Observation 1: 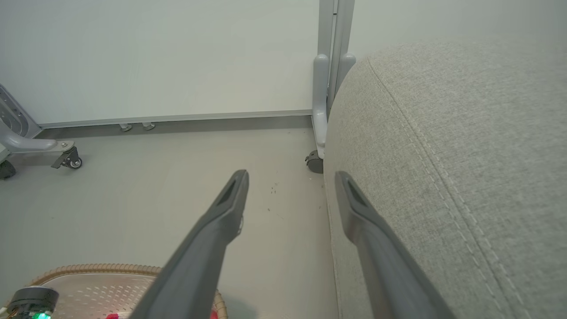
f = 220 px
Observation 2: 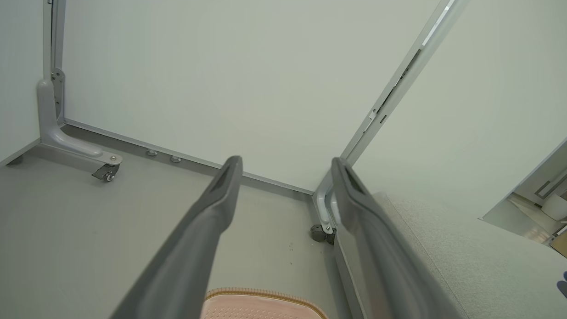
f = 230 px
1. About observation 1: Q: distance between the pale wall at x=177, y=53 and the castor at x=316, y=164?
About 45.9 centimeters
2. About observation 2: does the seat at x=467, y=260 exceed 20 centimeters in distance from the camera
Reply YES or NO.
YES
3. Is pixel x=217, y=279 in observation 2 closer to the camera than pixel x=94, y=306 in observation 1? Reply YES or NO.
NO
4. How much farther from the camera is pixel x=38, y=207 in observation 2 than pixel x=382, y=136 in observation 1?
32.8 centimeters
